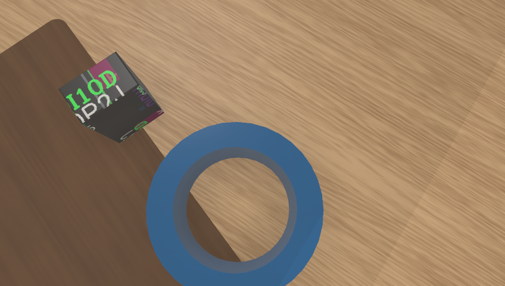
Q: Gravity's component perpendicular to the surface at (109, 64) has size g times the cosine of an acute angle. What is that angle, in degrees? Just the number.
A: 0
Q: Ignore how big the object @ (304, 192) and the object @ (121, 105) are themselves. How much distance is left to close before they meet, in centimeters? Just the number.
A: 3.8
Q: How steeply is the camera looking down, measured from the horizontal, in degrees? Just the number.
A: 80
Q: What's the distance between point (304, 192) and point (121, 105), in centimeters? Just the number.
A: 12.5
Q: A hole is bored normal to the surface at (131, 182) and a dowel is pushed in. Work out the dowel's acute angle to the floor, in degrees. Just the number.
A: 90
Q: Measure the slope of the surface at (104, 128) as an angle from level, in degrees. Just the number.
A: 90
